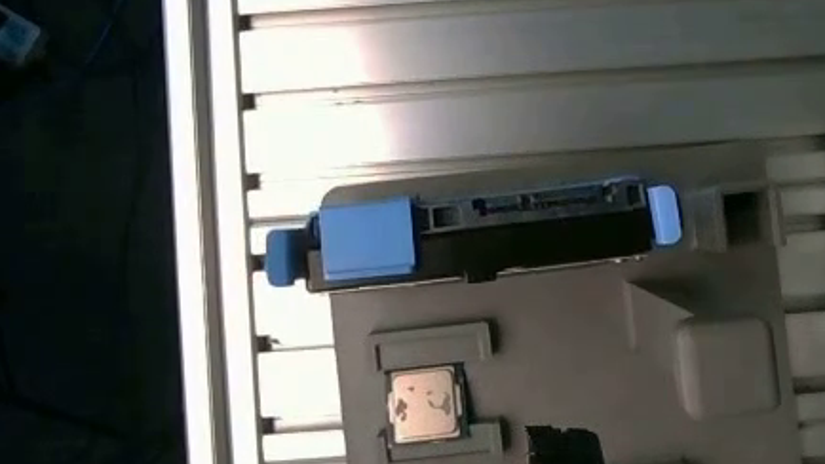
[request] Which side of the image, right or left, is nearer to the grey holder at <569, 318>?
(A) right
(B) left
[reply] (A)
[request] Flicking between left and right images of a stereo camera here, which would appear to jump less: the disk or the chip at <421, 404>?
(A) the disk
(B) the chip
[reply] (B)
